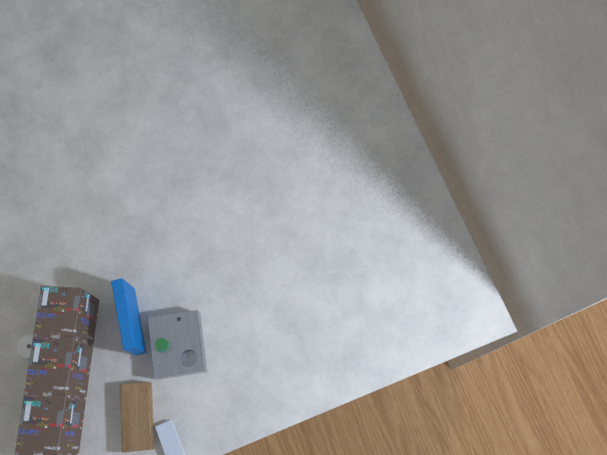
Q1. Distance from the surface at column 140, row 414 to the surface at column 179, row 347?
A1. approx. 0.11 m

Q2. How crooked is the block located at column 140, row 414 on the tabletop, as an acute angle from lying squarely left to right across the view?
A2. approx. 84 deg

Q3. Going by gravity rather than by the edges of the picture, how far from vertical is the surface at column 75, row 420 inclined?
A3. approx. 0 deg

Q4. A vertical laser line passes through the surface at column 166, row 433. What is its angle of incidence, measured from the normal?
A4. approx. 0 deg

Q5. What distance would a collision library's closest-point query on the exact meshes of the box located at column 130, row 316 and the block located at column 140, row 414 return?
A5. approx. 0.04 m

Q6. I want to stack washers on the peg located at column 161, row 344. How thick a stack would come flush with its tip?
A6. approx. 0.01 m

